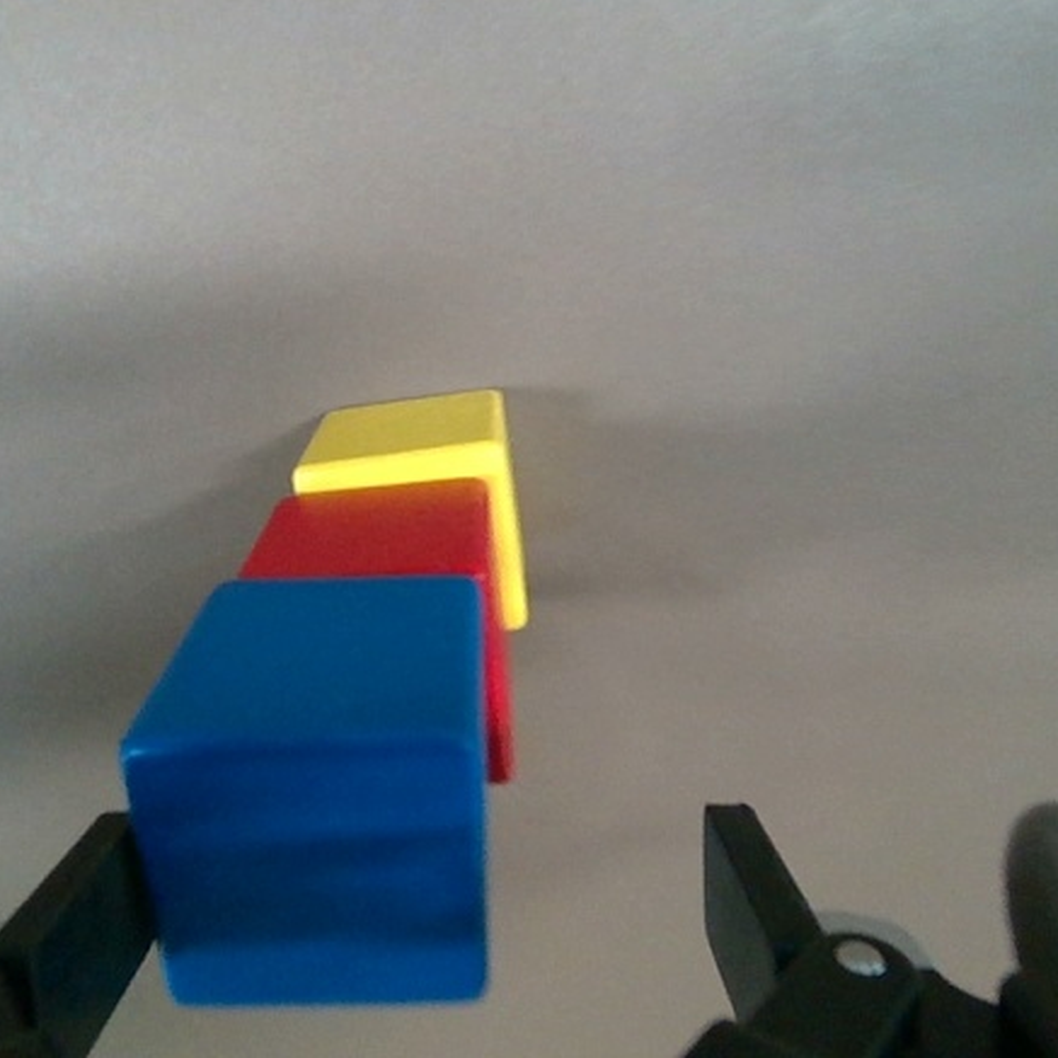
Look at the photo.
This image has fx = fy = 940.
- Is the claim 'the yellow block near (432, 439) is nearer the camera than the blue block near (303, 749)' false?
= yes
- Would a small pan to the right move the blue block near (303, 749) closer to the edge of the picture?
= yes
